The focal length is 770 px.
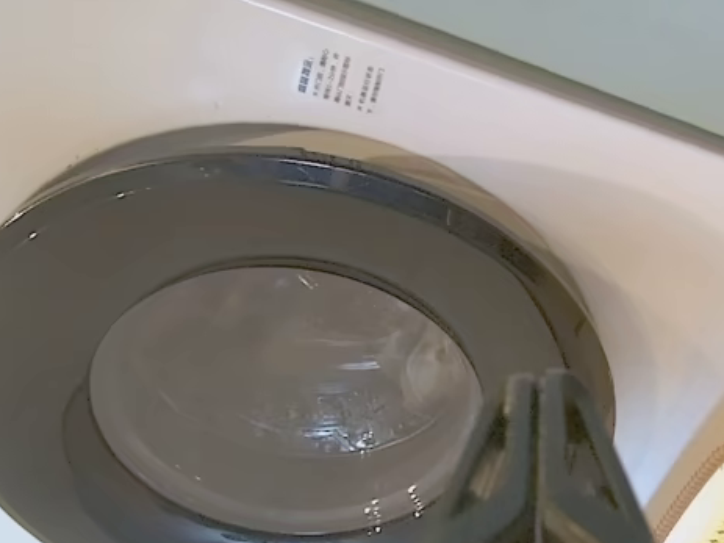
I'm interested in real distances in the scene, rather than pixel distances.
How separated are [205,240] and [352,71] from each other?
14.1 cm

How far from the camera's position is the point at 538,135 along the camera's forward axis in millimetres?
490

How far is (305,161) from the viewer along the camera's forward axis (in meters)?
0.47

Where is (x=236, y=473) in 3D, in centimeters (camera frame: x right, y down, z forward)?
(-10.7, 17.9, 71.1)

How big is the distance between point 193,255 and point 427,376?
0.20 meters

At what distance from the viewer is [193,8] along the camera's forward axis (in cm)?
46.5

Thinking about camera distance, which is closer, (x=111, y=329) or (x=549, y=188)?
(x=549, y=188)

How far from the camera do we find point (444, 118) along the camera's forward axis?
19.30 inches

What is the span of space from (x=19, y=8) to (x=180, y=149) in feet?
0.36

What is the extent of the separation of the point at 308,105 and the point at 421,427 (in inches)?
11.38

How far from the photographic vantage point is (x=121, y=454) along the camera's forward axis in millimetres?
690

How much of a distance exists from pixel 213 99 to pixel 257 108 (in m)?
0.03

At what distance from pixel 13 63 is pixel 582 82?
0.33 metres

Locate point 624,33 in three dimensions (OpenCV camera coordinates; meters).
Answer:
(0.159, -0.147, 0.451)

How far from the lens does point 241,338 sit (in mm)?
609

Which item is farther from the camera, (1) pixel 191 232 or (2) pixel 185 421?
(2) pixel 185 421

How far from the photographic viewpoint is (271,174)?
46.9 centimetres

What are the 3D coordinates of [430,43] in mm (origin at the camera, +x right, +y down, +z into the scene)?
(42, -137, 467)

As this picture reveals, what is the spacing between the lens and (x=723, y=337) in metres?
0.57

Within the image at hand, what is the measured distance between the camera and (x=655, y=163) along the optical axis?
493mm
